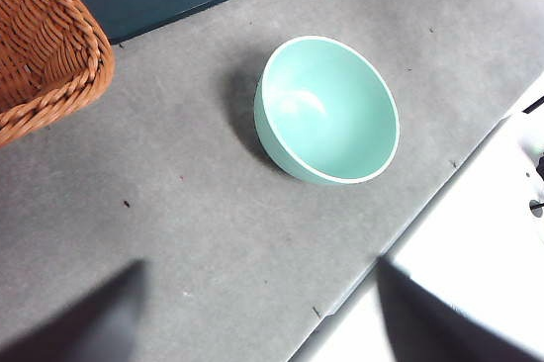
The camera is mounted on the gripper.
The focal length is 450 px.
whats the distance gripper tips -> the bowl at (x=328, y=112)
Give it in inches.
11.5 inches.

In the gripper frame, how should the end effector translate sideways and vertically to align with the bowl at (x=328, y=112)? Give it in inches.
Right by 2.3 inches / down by 1.1 inches.

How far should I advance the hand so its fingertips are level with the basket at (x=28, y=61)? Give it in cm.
19.4 centimetres.

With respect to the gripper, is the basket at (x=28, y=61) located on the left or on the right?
Left.

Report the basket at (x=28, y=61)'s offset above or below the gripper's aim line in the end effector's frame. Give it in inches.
Up by 1.1 inches.

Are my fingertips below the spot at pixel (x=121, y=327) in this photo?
No.

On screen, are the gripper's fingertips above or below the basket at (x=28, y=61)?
Below.

